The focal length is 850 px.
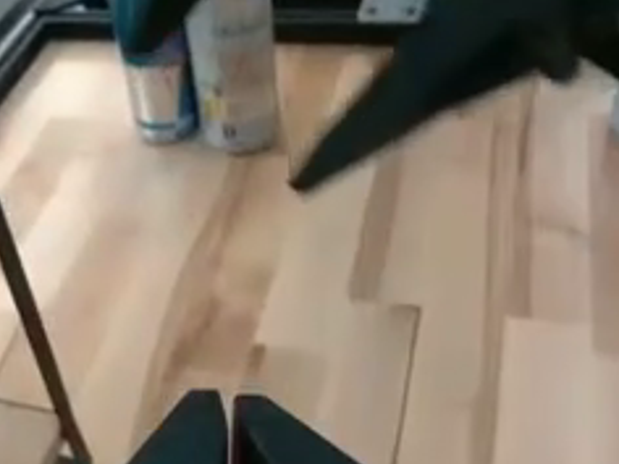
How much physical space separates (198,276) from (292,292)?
60 mm

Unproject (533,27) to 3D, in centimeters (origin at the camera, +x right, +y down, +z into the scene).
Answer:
(5.1, -4.8, 21.5)

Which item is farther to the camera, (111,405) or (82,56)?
(82,56)

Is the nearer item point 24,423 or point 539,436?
point 24,423

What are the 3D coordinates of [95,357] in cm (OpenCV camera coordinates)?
(-12.4, 7.3, 47.6)

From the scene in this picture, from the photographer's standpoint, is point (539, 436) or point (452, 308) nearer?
point (539, 436)

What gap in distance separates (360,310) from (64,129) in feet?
0.972

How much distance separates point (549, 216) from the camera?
1.810 feet

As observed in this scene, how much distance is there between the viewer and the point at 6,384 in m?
0.462

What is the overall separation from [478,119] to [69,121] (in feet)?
1.000

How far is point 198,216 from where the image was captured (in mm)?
564

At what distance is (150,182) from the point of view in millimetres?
596

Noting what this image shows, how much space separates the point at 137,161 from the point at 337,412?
10.33 inches

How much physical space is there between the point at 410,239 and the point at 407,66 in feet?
1.063

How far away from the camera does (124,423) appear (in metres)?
0.441

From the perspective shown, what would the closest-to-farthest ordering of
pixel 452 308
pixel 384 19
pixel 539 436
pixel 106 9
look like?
pixel 539 436, pixel 452 308, pixel 384 19, pixel 106 9

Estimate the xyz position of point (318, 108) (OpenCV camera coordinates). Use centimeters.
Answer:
(0.3, -9.1, 65.2)

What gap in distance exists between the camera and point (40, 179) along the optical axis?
23.75 inches

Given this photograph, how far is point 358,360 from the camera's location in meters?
0.470

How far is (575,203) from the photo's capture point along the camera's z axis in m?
0.559

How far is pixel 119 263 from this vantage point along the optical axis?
0.534 meters

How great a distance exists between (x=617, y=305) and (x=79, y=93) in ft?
1.416

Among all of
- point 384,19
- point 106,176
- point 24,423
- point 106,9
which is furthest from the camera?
point 106,9
